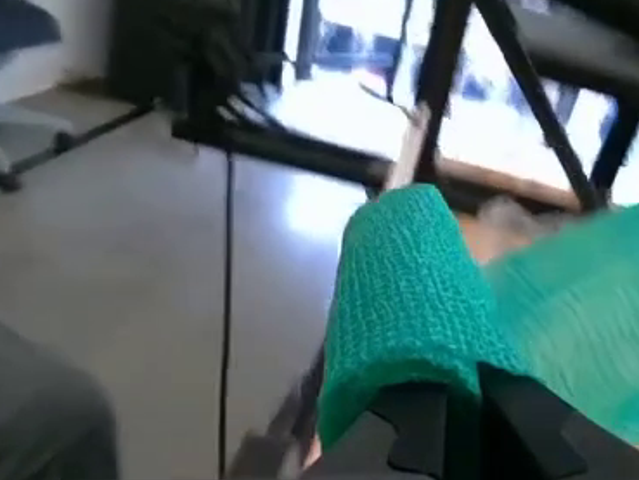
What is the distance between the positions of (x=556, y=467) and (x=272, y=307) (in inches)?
62.27

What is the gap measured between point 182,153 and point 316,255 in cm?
85.1

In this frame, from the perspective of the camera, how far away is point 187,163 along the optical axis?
233.5 centimetres

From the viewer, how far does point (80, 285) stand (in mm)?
1614

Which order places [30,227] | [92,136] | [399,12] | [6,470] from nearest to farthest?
[6,470]
[30,227]
[92,136]
[399,12]

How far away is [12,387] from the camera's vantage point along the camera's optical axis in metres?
0.509

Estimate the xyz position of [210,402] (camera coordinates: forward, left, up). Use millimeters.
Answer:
(1304, 242, -371)

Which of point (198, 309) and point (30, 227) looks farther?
point (30, 227)

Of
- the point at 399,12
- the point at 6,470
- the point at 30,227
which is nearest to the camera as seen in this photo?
the point at 6,470

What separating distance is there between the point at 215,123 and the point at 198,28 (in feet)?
0.343

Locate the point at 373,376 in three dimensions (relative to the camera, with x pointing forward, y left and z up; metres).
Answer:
(0.085, -0.008, -0.021)

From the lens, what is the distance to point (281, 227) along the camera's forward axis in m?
2.009

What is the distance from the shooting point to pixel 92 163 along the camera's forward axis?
2226 mm

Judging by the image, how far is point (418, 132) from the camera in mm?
563

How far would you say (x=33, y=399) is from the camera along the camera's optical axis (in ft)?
1.686

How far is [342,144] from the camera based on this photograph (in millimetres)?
674

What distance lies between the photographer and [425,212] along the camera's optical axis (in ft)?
0.434

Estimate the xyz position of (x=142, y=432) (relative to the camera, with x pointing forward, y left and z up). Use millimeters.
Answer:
(1218, 364, -404)

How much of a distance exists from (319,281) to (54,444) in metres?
1.259

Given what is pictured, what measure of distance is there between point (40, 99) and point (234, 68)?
2.390 m

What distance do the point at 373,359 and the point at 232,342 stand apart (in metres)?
1.432

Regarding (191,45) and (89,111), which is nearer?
(191,45)

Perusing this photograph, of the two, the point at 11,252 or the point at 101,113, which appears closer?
the point at 11,252
